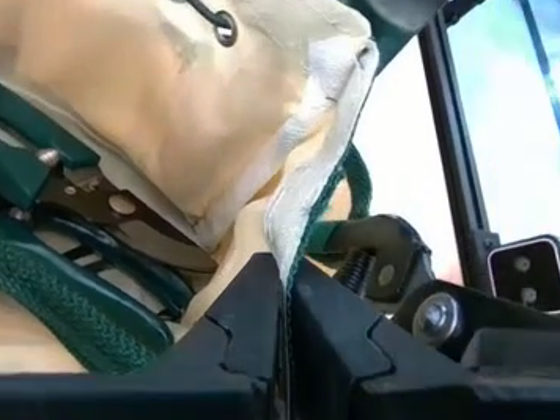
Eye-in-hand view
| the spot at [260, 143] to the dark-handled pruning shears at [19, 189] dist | 9.9 centimetres. |
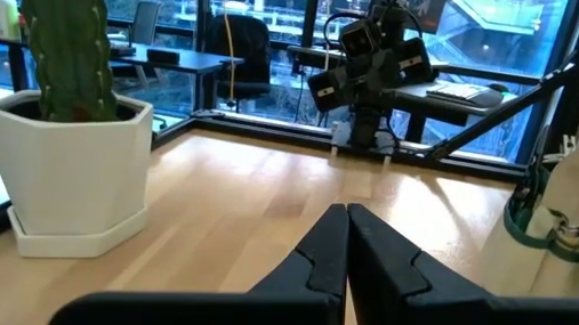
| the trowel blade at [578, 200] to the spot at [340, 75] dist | 38.4 centimetres. |
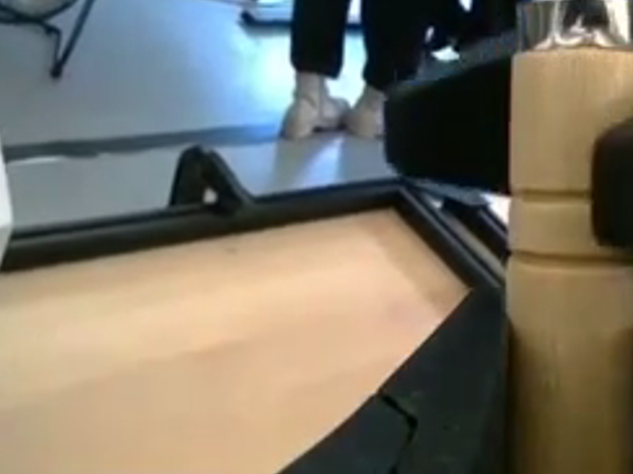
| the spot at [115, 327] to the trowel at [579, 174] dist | 49.6 centimetres. |
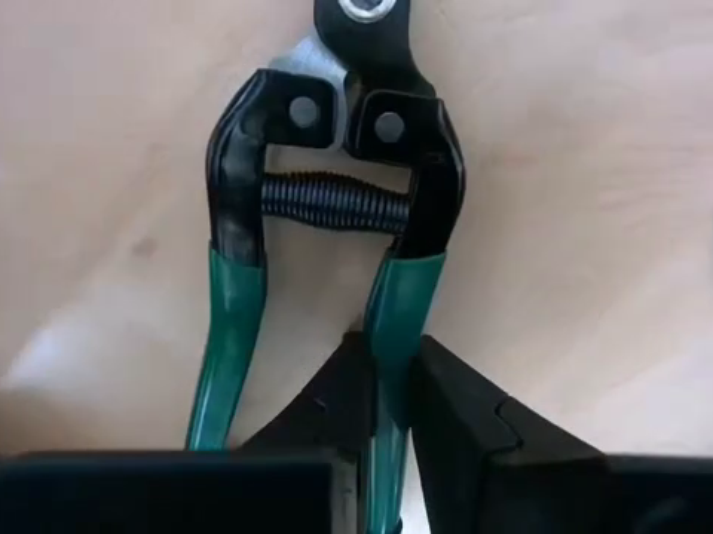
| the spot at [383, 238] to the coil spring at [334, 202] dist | 1.5 centimetres. |
